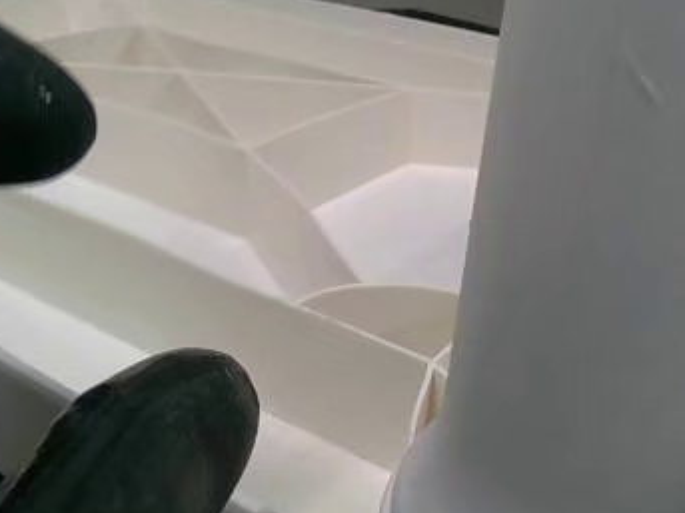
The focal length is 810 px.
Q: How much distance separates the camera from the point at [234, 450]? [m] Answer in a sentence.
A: It's 0.088 m away.
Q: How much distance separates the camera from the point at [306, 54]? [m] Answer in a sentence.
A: It's 0.402 m away.
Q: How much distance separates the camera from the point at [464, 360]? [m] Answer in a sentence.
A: It's 0.080 m away.
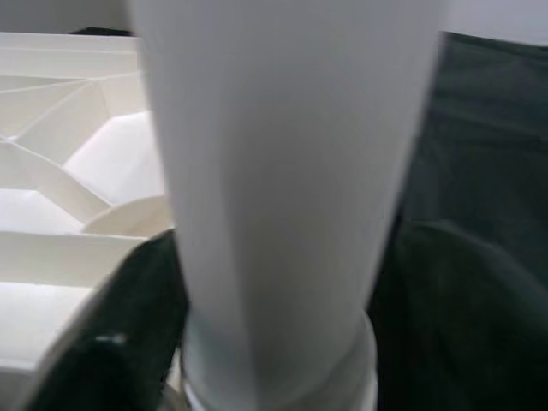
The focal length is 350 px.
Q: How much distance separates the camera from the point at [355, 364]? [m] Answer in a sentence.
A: It's 0.070 m away.
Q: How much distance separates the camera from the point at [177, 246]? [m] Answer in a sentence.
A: It's 0.073 m away.
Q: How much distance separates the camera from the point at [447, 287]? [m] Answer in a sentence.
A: It's 0.071 m away.
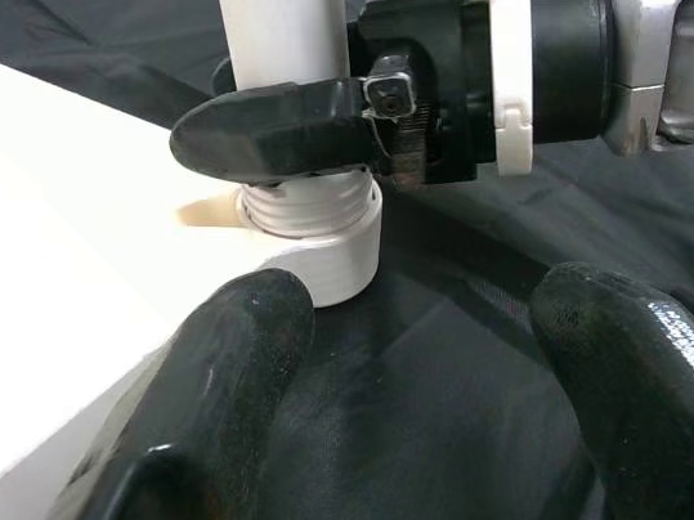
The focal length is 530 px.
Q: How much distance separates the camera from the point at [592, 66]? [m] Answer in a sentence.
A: It's 0.124 m away.
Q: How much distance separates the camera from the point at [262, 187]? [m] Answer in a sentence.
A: It's 0.155 m away.
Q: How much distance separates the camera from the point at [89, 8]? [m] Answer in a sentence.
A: It's 0.384 m away.
